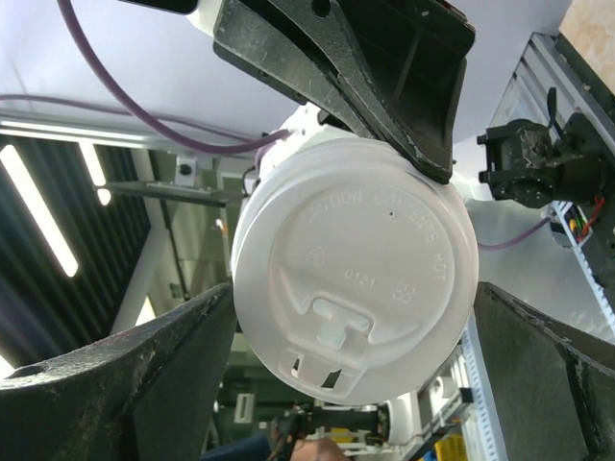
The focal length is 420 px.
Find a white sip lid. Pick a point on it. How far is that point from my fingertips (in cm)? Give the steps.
Where the fingertips would meet: at (356, 290), depth ≈ 14.9 cm
White sip lid: at (354, 250), depth ≈ 13.4 cm
Forward = object depth - fingertip depth = 13.4 - 14.9 = -1.5 cm
Right of the fingertips ≈ 0.0 cm
Down from the fingertips ≈ -1.5 cm
Total distance = √(forward² + right² + down²) = √((-1.5)² + 0.0² + (-1.5)²) = 2.1 cm
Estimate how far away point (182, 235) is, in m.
4.49
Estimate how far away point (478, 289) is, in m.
0.15
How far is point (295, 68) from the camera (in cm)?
16.9
